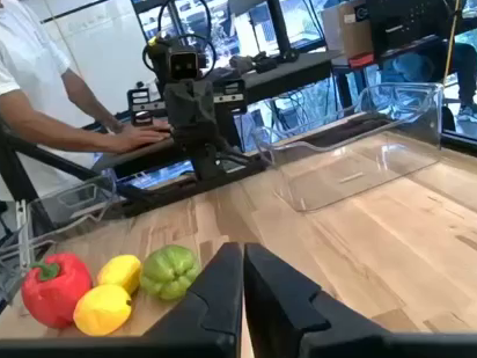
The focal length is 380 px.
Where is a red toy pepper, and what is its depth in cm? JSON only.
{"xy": [57, 285], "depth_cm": 43.4}
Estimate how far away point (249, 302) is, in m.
0.092
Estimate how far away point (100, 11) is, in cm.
303.5
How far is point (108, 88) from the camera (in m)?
3.240
